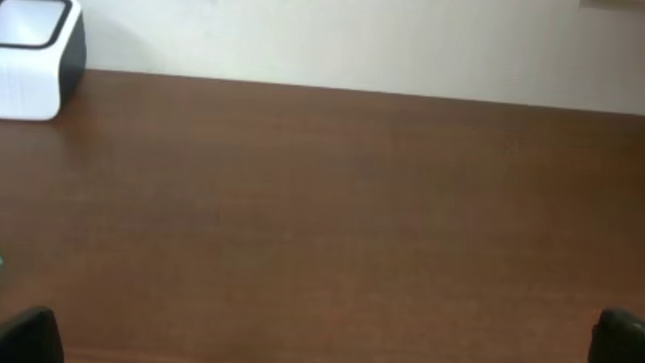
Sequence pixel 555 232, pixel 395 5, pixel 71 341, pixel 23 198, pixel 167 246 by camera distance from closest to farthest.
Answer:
pixel 71 341
pixel 167 246
pixel 23 198
pixel 555 232
pixel 395 5

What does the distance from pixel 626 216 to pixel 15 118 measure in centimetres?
57.2

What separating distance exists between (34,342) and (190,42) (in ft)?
1.838

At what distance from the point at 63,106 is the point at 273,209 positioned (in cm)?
26.2

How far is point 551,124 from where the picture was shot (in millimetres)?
621

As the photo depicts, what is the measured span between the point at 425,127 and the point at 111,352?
1.295 feet

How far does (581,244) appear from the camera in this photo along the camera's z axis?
421mm

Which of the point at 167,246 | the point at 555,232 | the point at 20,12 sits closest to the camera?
the point at 167,246

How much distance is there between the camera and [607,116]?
2.178 feet

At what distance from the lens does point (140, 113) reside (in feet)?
1.729

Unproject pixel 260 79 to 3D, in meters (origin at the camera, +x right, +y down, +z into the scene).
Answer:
(-0.076, -0.126, 0.635)

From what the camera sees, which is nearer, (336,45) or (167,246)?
(167,246)

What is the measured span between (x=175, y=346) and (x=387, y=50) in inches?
17.47

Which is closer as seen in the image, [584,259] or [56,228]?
[56,228]

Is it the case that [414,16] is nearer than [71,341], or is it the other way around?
[71,341]

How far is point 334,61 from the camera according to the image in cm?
62.8

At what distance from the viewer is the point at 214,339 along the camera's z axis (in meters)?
0.303

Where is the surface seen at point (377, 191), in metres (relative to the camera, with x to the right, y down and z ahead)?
(0.048, 0.008, 0.453)

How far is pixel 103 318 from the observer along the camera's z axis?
1.004 feet

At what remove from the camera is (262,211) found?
1.343ft

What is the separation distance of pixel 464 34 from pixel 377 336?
0.428m

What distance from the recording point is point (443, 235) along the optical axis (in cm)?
41.0

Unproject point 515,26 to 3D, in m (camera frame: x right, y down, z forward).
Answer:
(0.234, -0.188, 0.618)
